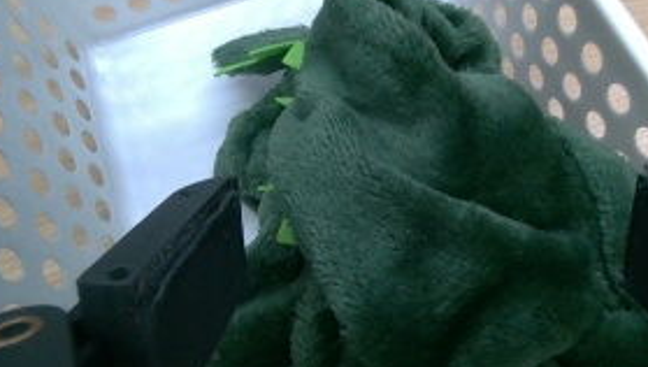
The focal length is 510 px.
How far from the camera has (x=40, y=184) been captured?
0.16 m

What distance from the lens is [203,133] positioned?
20.5cm

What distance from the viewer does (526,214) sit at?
115mm

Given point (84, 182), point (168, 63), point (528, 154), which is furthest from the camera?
point (168, 63)

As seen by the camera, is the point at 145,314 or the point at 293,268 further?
the point at 293,268

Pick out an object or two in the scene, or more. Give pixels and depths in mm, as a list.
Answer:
- white perforated basket (29,82): 170 mm
- dark green plush cloth (449,242): 99 mm

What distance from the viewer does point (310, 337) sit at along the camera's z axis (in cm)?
10.3

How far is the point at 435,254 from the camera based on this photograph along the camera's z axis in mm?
98

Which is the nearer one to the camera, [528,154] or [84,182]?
[528,154]

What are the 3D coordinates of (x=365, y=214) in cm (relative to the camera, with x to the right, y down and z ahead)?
(0.9, 0.6, 10.1)

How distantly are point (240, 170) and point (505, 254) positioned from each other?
0.321 feet

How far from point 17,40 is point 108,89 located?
0.149 feet

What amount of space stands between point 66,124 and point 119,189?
0.03 m

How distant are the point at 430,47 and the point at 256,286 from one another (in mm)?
74

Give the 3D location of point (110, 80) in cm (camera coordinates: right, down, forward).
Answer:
(-8.7, -4.3, 21.8)

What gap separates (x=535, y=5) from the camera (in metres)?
0.15

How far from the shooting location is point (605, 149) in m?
0.12

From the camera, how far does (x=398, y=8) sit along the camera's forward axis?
0.14 m
